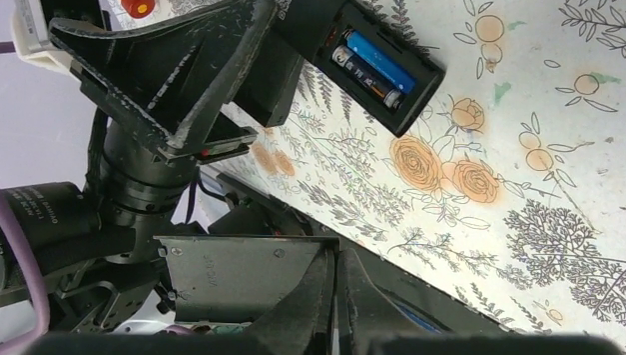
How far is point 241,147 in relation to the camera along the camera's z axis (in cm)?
28.1

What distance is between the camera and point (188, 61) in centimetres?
21.7

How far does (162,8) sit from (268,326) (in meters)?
0.416

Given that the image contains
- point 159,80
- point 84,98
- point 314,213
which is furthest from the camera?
point 84,98

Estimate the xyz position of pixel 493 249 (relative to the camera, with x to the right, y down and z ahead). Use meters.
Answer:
(0.105, 0.042, 0.241)

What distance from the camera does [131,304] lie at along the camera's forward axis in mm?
330

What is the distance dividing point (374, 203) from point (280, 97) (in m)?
0.105

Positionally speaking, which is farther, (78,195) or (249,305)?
(78,195)

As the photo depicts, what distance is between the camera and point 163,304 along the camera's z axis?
1.437ft

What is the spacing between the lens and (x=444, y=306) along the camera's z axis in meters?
0.322

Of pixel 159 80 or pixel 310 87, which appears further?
pixel 310 87

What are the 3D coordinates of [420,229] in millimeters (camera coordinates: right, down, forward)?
(74, 36, 290)

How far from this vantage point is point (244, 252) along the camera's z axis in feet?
0.480

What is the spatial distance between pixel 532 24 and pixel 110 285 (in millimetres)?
297

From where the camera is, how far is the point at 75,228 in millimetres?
255

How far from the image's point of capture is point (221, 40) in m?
0.213

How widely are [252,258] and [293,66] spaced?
0.151 meters

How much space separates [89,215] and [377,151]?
0.180 meters

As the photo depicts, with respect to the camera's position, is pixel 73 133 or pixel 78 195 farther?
pixel 73 133

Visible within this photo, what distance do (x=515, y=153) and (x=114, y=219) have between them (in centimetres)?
23.9

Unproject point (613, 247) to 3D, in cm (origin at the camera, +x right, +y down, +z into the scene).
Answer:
(13.2, 3.0, 17.8)

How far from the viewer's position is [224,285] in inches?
6.00

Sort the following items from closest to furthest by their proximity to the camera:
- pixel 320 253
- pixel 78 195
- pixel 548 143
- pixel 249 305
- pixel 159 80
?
pixel 320 253 < pixel 249 305 < pixel 548 143 < pixel 159 80 < pixel 78 195
